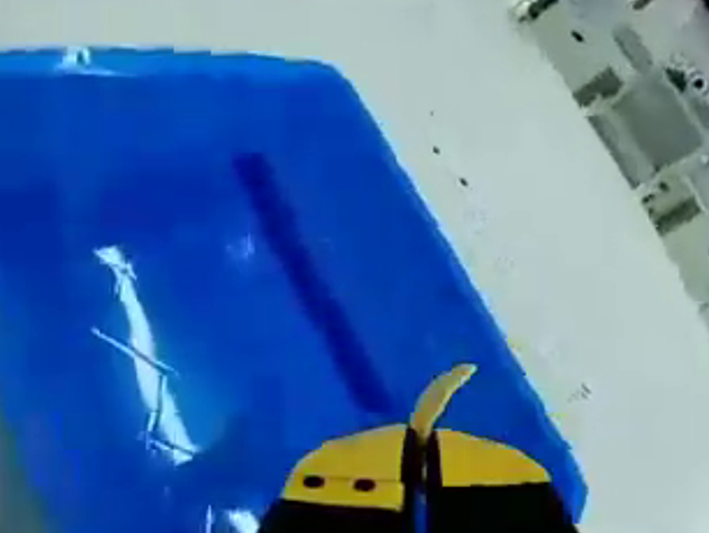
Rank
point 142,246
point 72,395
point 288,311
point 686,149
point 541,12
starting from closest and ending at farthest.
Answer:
point 72,395
point 142,246
point 288,311
point 686,149
point 541,12

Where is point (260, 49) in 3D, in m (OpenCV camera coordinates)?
(-0.066, -0.142, 0.300)

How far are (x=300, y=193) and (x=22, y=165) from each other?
12.9 cm

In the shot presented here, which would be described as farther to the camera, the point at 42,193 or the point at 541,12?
the point at 541,12

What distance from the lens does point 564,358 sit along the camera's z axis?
0.36 m

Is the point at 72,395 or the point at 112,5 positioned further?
the point at 112,5

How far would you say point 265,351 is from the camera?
0.680ft

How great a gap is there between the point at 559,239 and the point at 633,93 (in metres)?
1.86

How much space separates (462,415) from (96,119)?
0.18 m

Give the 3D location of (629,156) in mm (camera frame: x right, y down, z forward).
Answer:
(1224, -468, 1897)

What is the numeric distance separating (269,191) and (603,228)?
491 millimetres

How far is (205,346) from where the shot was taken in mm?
190

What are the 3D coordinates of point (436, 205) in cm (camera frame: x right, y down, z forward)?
(5.9, -4.4, 34.6)

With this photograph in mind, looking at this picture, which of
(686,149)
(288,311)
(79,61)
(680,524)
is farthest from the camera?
(686,149)

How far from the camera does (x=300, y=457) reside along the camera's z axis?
194mm

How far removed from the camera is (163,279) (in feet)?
0.63

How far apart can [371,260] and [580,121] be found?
71.0 cm

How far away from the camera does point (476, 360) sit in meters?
0.19

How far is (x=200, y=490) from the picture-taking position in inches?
6.44

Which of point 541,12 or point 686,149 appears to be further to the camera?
point 541,12

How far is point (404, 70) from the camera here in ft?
1.36

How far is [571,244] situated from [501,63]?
298mm

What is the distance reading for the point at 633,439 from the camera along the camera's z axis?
37.7 centimetres
